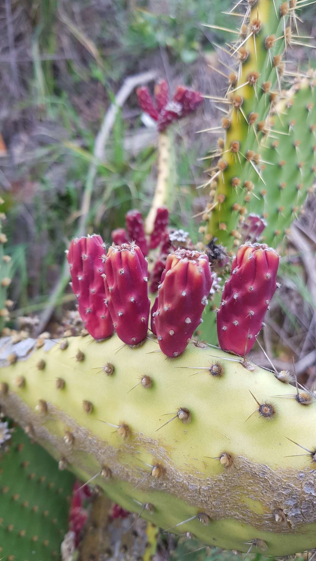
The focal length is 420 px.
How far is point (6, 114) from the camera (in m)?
0.620
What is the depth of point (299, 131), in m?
0.361
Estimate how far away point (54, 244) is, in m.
0.536
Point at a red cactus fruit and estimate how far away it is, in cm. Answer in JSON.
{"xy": [246, 297], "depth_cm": 22.8}
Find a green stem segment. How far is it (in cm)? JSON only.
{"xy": [163, 178], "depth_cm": 43.6}
